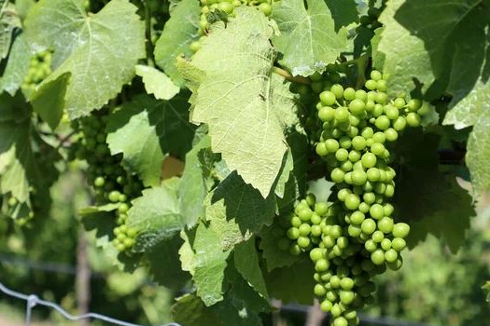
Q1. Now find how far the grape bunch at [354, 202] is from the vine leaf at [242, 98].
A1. About 9.7 cm.

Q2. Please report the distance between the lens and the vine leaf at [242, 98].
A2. About 65.4 cm.

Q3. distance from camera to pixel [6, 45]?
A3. About 88.2 cm.

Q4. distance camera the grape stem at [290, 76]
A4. About 68.1 cm.

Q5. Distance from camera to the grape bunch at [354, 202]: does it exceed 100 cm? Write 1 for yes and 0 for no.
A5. 0

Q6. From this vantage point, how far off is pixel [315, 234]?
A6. About 69.3 cm.

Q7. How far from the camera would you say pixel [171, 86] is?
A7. About 78.2 cm.

